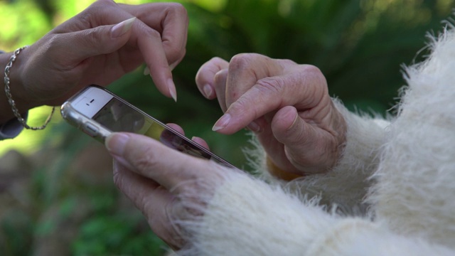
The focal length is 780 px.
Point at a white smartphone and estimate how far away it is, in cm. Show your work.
Pixel: (124, 119)
Edges: (66, 102), (234, 167)
Size in pixels = √((234 - 66)² + (167 - 102)²) = 180 px
Actual size ≈ 11.6 cm
Depth = focal length · actual size / size in pixels = 780 · 11.6 / 180 = 50.3 cm
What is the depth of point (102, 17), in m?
0.550
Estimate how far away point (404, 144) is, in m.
0.433
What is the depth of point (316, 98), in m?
0.547
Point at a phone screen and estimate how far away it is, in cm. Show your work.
Pixel: (143, 126)
Edges: (102, 109), (210, 156)
Size in pixels = √((210 - 102)² + (156 - 109)²) = 118 px
Actual size ≈ 7.7 cm
Depth = focal length · actual size / size in pixels = 780 · 7.7 / 118 = 50.9 cm
